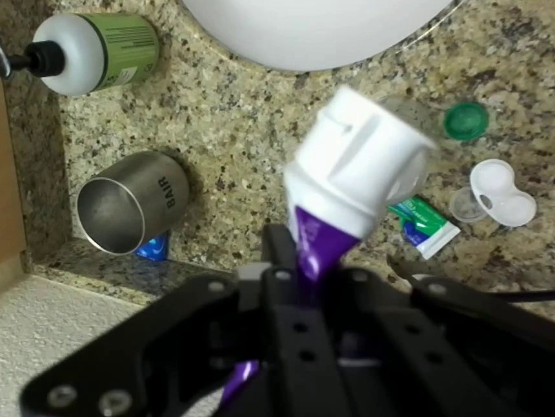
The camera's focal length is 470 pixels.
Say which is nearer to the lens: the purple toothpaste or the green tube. The purple toothpaste, I think.
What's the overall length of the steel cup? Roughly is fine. Looks like 5 inches.
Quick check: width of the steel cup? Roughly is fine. Around 3 inches across.
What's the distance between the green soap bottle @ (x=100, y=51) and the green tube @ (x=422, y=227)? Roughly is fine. It comes to 12 inches.
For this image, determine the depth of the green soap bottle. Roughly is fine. The camera is 15 inches from the green soap bottle.
